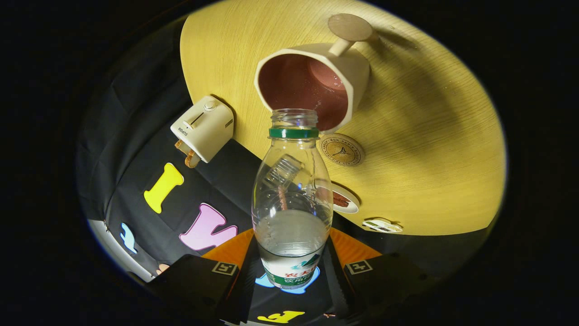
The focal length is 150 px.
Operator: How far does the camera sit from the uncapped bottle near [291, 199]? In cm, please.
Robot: 8.8
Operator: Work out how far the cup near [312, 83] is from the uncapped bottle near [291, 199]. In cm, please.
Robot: 17.0
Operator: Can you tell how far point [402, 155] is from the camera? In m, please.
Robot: 0.210
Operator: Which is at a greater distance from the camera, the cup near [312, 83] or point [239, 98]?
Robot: point [239, 98]
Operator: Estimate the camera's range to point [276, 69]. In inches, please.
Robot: 4.5
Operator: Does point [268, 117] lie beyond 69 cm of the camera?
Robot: no
